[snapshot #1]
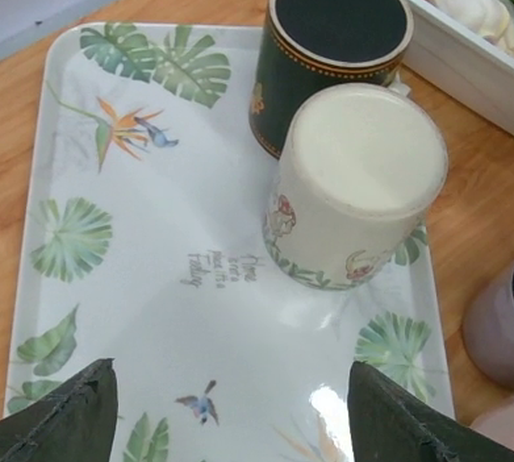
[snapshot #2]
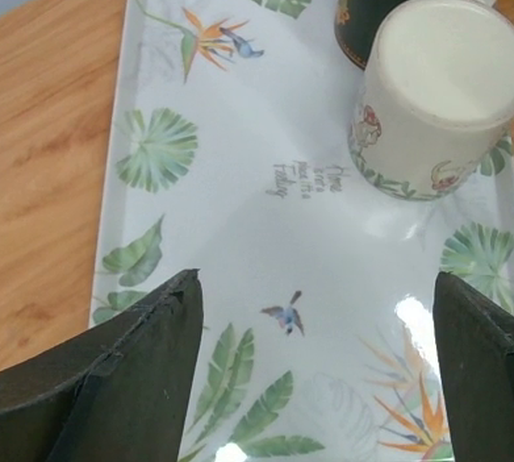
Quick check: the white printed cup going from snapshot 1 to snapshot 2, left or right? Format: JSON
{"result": "right"}

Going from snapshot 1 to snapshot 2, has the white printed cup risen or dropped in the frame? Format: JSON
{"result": "risen"}

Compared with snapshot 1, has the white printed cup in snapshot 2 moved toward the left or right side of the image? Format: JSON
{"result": "right"}

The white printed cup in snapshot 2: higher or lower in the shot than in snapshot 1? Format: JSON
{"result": "higher"}

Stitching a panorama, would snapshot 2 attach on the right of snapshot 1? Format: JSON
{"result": "no"}

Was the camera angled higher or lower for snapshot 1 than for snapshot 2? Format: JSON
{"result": "higher"}

